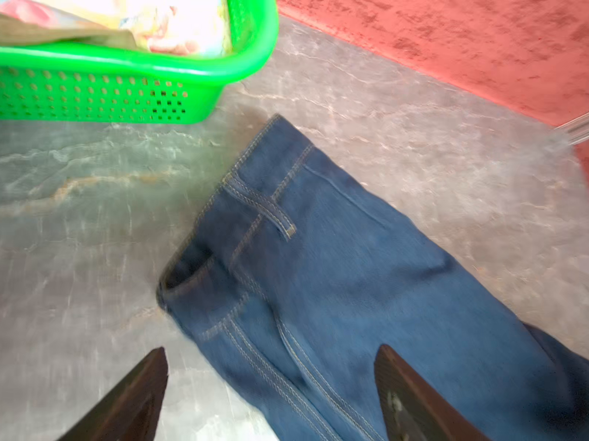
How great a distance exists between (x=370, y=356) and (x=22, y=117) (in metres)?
0.321

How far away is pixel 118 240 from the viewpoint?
0.179 meters

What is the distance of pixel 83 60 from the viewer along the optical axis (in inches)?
4.37

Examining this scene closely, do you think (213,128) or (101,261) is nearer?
(101,261)

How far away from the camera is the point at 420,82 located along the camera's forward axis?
40.8 centimetres

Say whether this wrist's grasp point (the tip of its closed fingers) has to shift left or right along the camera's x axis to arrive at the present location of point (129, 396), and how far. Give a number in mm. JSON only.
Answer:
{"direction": "left", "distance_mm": 37}

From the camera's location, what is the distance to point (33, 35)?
9.8 centimetres

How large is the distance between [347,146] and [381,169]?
0.051 meters

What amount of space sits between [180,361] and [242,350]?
46 millimetres

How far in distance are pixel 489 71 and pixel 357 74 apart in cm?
26.9

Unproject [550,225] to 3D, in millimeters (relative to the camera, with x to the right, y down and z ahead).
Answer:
(401, 6, 435)

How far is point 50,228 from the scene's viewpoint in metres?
0.162

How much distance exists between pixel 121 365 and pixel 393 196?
307mm

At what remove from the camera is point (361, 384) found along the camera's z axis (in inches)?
8.30

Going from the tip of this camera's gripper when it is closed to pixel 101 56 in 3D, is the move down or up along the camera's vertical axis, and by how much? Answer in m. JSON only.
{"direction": "up", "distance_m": 0.127}

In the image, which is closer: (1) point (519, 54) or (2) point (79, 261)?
(2) point (79, 261)

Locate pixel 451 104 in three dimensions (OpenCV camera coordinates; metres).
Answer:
(0.249, -0.175, 0.425)

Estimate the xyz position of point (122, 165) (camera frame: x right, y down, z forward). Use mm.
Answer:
(-145, -43, 194)

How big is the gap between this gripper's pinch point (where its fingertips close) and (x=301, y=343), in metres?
0.109

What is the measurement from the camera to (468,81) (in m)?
0.474

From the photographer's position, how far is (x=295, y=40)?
0.323 m

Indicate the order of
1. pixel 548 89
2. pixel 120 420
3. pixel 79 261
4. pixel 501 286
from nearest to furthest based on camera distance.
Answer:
pixel 120 420 < pixel 79 261 < pixel 501 286 < pixel 548 89

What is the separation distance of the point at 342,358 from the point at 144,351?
0.153 metres

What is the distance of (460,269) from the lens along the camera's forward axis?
253 mm

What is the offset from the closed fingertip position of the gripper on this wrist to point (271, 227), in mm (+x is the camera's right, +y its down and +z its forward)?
(-8, -45, 93)

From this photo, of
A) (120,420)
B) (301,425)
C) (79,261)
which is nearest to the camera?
(120,420)

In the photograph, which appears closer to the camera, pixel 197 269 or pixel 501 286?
pixel 197 269
